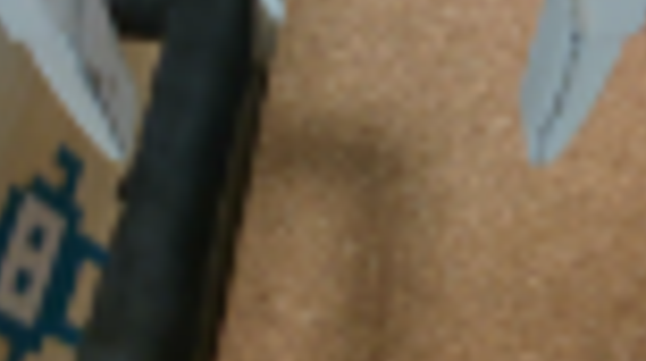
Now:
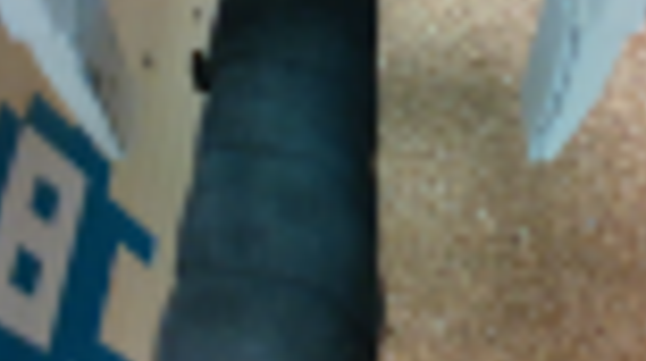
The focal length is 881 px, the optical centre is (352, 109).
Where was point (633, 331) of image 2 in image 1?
[425, 338]
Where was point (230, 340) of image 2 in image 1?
[104, 355]
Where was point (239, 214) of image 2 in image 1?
[119, 290]
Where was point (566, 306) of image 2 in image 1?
[387, 316]
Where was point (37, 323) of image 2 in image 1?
[26, 311]
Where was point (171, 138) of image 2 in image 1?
hidden
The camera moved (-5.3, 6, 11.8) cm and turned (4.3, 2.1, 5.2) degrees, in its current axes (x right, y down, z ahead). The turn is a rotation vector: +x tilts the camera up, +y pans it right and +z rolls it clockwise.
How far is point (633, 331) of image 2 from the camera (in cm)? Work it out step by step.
Same point in image 1: (425, 338)
Lens distortion: small
Corrected for the turn = (425, 338) rotated by (-4.3, -2.1, -5.2) degrees = (418, 403)
Shift in x = 418 - 633 = -215 px
Pixels from centre = 418 - 352 = 66 px
Depth = (focal length * move right - pixels from centre * move ahead) / shift = (881 * (-5.3) - 66 * 11.8) / (-215) = (-4669.3 - 778.8) / (-215) = -5448.1 / (-215) = 25.3 cm
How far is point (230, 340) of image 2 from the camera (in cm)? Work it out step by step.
Same point in image 1: (104, 355)
Lens distortion: small
Corrected for the turn = (104, 355) rotated by (-4.3, -2.1, -5.2) degrees = (89, 455)
Shift in x = 89 - 230 = -141 px
Pixels from centre = 89 - 352 = -263 px
Depth = (focal length * move right - pixels from centre * move ahead) / shift = (881 * (-5.3) - (-263) * 11.8) / (-141) = (-4669.3 - (-3103.4)) / (-141) = -1565.9 / (-141) = 11.1 cm
